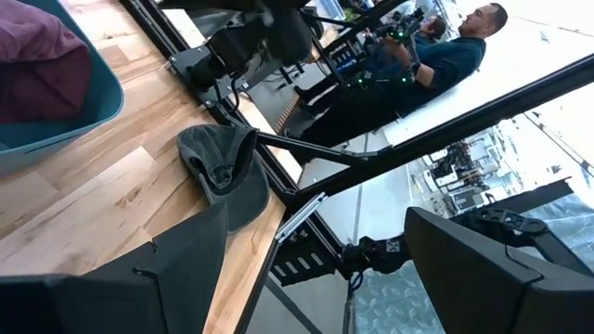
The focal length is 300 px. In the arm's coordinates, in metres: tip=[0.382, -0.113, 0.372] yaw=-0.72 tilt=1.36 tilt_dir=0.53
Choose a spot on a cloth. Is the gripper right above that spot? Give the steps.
Cloth: at (44, 54)
Where the gripper would land: below the image
Gap right in the image ≈ -0.131 m
Gap up in the image ≈ 0.233 m
Image right, in the arm's axes = (cos(yaw), sin(yaw)) = (cos(-0.72), sin(-0.72)) = (0.752, -0.659)
Image up, in the arm's axes = (-sin(yaw), cos(yaw)) = (0.659, 0.752)
Move = gap right × image right + gap up × image up = -0.131 × (0.752, -0.659) + 0.233 × (0.659, 0.752) = (0.055, 0.262) m
Goal = tip + move = (0.382, -0.113) + (0.055, 0.262) = (0.437, 0.149) m
Distance to move = √(0.055² + 0.262²) = 0.268 m
Lined up (within 0.02 m)? 0.268 ≥ 0.02, so no
